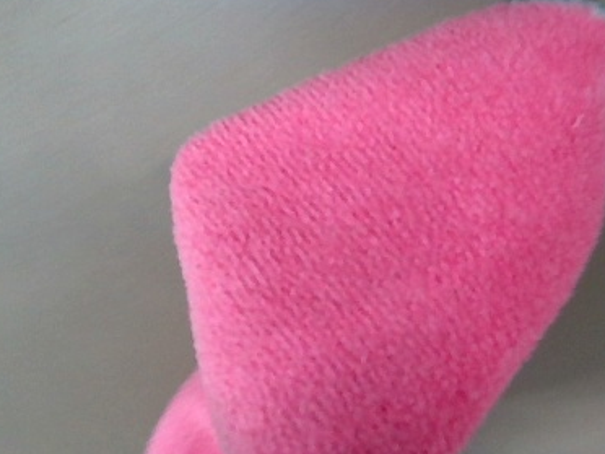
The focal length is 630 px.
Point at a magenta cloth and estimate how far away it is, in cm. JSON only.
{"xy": [391, 225], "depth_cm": 11.9}
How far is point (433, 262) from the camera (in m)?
0.118
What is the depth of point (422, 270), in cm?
11.7
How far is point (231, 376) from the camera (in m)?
0.113
